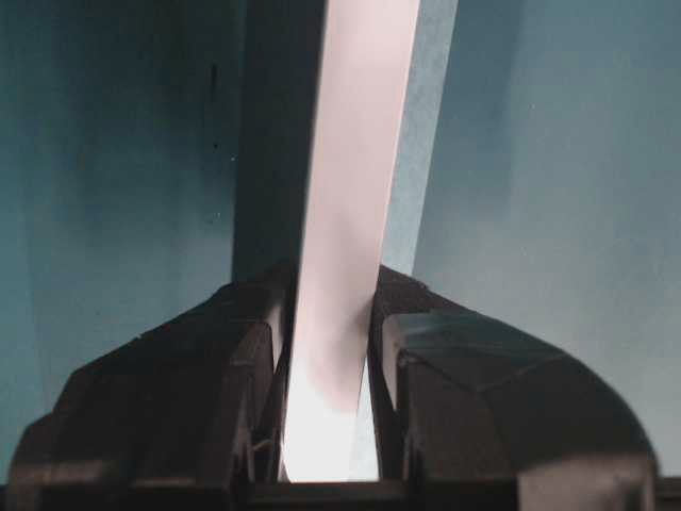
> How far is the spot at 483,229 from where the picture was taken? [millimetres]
180 mm
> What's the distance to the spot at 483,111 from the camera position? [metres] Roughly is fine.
0.17 m
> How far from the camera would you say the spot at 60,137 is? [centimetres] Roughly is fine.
17 cm
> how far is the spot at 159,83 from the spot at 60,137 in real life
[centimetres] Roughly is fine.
3 cm
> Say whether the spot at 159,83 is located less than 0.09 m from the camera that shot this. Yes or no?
No
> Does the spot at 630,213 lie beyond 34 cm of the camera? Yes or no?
No
